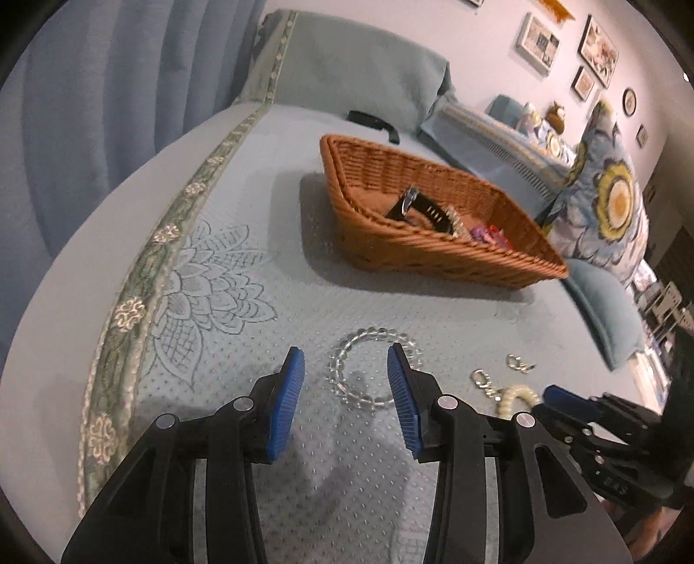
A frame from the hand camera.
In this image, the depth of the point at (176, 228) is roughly 19.4 centimetres.
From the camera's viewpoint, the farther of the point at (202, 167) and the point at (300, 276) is the point at (202, 167).
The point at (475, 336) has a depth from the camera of 20.2 centimetres.
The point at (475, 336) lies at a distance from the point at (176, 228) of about 27.2 centimetres.
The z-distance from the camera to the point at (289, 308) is 17.2 centimetres.
